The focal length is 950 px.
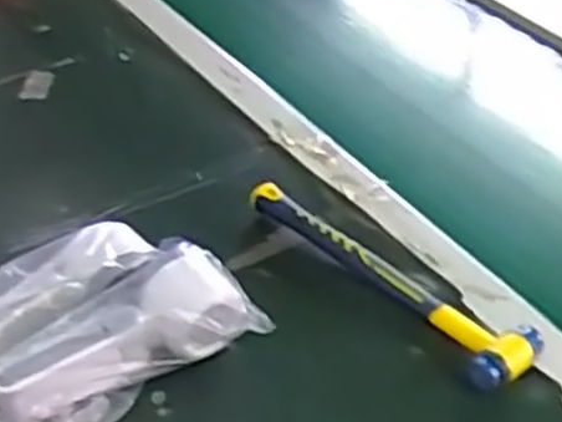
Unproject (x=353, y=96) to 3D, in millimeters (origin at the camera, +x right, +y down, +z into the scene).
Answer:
(99, -156, 1304)

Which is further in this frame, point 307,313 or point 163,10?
point 163,10

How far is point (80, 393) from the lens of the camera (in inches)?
22.83

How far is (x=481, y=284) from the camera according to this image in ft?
2.302

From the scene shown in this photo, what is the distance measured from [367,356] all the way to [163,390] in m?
0.137

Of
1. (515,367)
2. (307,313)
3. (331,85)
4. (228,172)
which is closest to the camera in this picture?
(515,367)

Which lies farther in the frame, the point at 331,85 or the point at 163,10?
the point at 331,85

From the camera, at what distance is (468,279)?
70.3 cm

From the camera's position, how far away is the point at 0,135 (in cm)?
85.4

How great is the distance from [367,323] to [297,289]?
0.218 feet

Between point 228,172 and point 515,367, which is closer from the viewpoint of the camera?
point 515,367

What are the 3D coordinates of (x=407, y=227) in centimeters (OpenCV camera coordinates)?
(9.8, 1.3, 74.5)

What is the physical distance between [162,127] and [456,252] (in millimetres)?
294

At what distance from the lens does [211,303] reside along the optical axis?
23.69 inches

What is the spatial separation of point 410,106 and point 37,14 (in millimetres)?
529

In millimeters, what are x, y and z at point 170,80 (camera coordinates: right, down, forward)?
(-106, -125, 906)

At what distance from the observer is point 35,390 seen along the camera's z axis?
0.558m

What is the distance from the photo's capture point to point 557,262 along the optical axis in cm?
130.2

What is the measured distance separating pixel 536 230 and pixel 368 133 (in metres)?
0.263

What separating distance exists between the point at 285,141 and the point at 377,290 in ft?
0.663

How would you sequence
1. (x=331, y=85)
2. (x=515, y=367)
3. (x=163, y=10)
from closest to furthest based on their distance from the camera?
1. (x=515, y=367)
2. (x=163, y=10)
3. (x=331, y=85)

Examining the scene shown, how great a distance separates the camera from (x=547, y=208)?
4.225 feet

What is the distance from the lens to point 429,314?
0.645 meters
